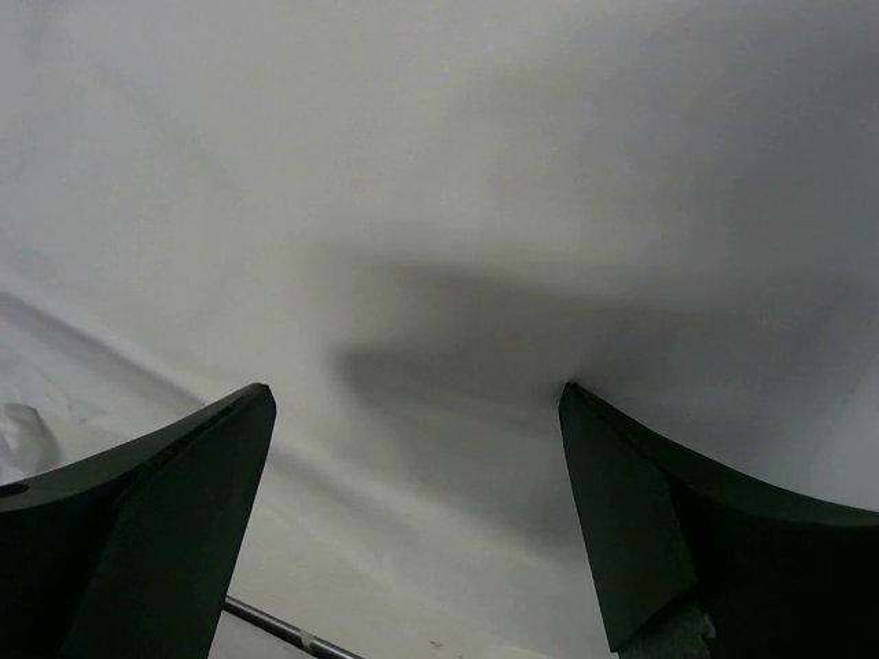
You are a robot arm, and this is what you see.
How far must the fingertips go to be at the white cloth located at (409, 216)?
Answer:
4.9 centimeters
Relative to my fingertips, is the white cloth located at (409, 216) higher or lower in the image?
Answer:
higher
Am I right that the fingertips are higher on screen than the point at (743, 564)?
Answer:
yes
